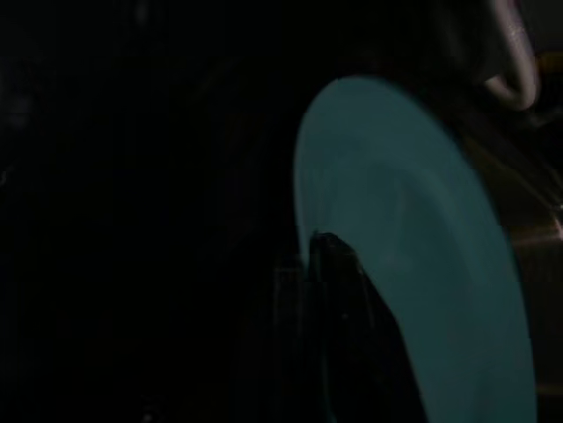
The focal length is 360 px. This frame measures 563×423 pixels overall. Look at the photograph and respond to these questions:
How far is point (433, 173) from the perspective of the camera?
0.664 ft

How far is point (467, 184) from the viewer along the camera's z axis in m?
0.211

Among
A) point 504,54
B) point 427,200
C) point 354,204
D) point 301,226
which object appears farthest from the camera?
point 504,54

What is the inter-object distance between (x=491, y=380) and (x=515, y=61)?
291mm

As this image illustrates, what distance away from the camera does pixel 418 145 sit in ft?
0.641

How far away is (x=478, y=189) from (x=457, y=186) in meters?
0.018

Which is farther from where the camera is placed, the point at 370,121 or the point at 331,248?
the point at 370,121

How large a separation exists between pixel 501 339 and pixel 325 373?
6.76 inches

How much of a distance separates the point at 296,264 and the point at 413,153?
0.454 ft

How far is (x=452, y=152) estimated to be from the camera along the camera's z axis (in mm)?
207

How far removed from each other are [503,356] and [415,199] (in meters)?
0.097

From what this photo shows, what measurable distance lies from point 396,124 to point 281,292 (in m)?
0.136

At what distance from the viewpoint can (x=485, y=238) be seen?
0.213m

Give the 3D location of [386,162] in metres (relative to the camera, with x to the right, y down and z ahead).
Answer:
(0.052, -0.023, 0.181)

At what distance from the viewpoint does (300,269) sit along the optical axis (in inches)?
3.18

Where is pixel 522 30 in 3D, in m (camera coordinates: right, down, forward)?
(0.214, -0.159, 0.321)

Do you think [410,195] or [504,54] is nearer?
[410,195]

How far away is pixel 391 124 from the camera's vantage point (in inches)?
7.13

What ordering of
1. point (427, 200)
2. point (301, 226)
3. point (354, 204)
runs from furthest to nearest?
point (427, 200) > point (354, 204) > point (301, 226)

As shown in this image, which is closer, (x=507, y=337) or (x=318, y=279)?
(x=318, y=279)

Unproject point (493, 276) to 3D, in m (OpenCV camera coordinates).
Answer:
(0.123, 0.040, 0.209)

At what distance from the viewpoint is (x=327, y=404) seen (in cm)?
6.9

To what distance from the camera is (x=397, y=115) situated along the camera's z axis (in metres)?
0.181
